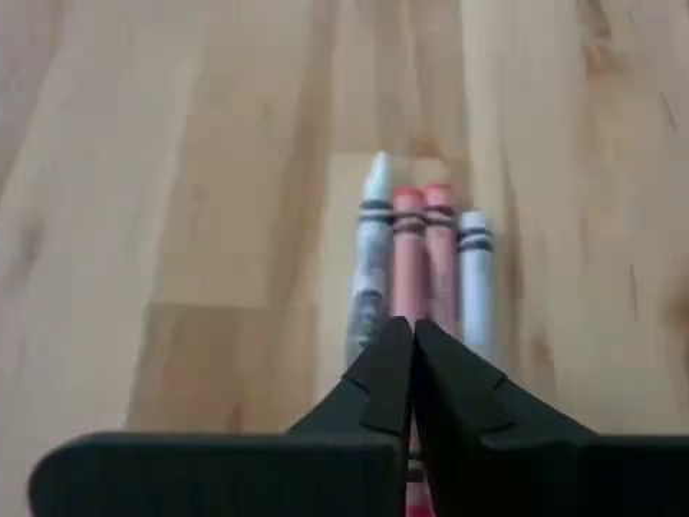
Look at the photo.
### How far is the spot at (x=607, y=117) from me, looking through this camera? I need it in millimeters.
156 mm

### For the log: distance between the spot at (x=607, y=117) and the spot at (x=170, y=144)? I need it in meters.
0.146 m

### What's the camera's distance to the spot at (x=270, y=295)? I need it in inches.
4.9 in

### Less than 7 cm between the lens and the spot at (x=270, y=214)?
no

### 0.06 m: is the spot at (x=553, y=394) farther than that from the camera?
yes

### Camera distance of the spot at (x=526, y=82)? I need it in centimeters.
16.0 cm

